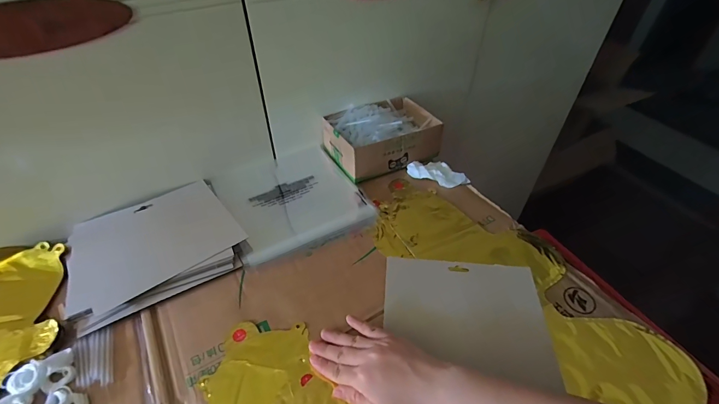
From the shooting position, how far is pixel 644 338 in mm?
418

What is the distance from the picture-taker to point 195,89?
71.3 centimetres

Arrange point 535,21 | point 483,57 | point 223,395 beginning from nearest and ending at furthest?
1. point 223,395
2. point 535,21
3. point 483,57

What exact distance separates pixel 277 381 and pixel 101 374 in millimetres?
191

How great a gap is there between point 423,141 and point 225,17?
0.456 m

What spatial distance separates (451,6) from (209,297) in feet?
2.483

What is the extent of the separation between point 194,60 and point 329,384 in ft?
2.102

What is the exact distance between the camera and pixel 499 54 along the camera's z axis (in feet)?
3.762

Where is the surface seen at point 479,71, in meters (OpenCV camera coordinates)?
(0.418, -0.454, 1.224)

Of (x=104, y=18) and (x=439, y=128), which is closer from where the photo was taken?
(x=104, y=18)

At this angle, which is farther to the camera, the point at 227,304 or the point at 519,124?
the point at 519,124

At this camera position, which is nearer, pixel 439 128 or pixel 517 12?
pixel 439 128

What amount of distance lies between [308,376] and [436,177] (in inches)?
14.73

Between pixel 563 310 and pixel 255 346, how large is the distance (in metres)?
0.378

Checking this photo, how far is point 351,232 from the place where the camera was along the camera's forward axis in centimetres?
53.1

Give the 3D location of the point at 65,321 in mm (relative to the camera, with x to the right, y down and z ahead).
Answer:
(-346, 140, 413)

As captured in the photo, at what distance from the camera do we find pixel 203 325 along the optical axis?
42.1 cm

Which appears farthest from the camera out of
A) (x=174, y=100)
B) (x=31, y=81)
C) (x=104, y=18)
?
(x=174, y=100)

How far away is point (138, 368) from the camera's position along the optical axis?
15.15 inches

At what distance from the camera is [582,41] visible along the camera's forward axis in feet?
3.174

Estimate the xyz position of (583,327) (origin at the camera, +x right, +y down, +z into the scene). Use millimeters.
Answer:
(273, 153, 428)

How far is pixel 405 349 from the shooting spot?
36.0 centimetres

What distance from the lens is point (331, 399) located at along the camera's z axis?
36.2 centimetres
